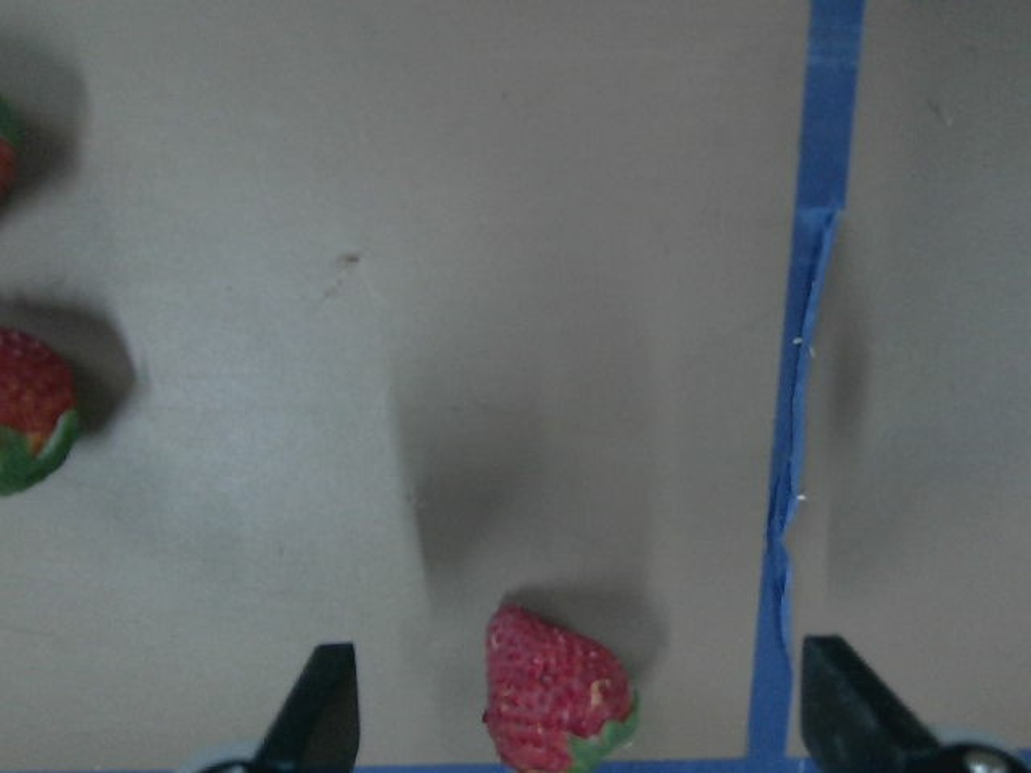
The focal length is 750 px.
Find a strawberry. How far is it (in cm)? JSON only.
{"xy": [559, 696], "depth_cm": 15.2}
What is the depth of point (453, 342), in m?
0.152
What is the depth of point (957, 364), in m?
0.154
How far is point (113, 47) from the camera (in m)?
0.137
